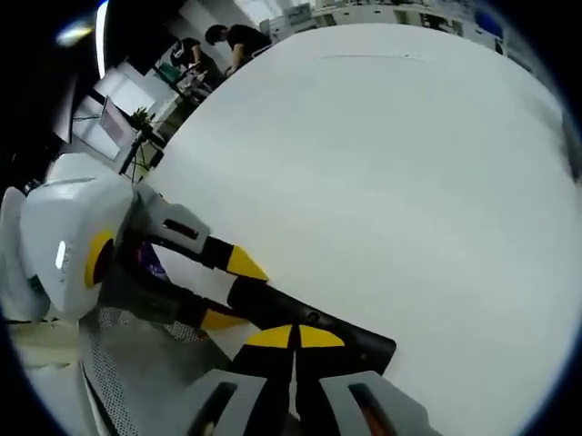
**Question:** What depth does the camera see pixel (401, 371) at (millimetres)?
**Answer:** ~101 mm

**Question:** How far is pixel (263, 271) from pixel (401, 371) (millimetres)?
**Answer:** ~155 mm

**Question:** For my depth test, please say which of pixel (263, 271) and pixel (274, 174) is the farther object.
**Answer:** Pixel (274, 174)

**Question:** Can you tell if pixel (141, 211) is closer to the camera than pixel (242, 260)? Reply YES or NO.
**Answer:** YES

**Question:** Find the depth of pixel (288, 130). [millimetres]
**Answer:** ~243 mm

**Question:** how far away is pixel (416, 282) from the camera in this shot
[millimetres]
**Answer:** ~121 mm

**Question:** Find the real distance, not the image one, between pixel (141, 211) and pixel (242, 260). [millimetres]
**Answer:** ~87 mm

